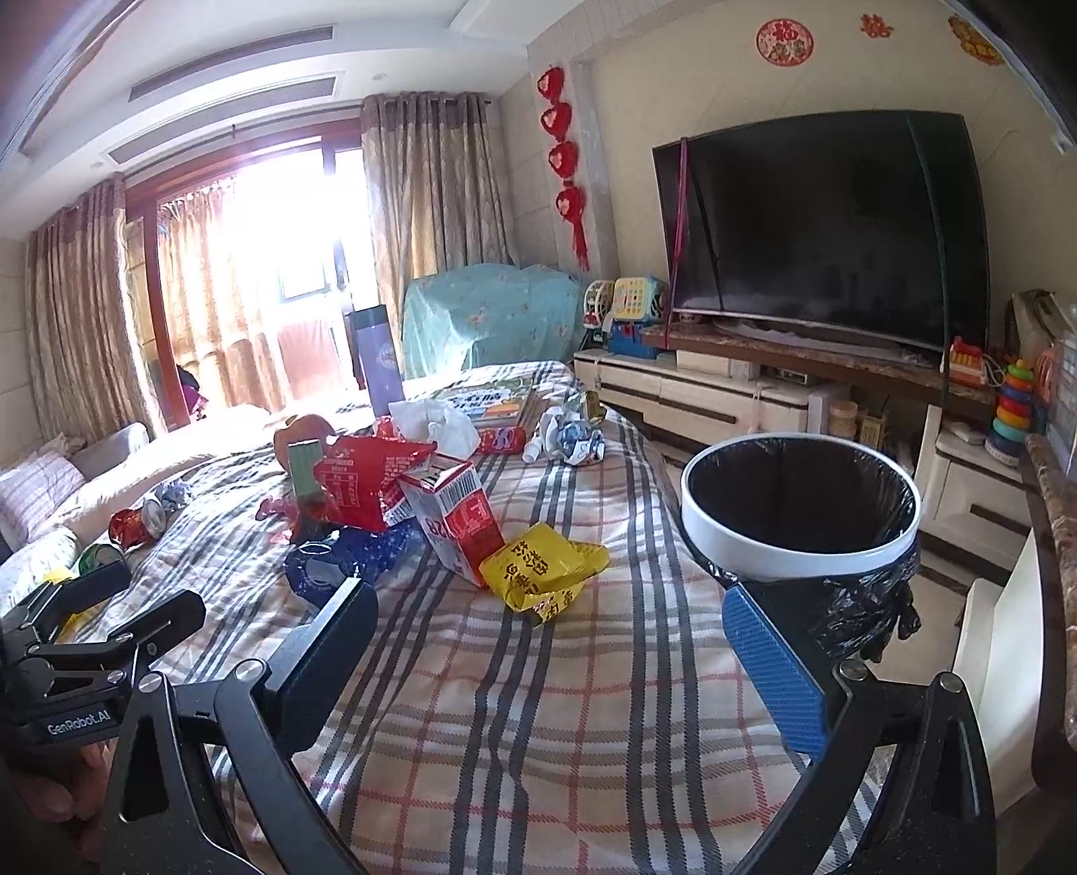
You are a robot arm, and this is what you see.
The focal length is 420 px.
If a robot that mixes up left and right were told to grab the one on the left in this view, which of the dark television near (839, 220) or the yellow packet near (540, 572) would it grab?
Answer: the dark television
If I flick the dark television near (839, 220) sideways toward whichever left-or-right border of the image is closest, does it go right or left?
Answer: right
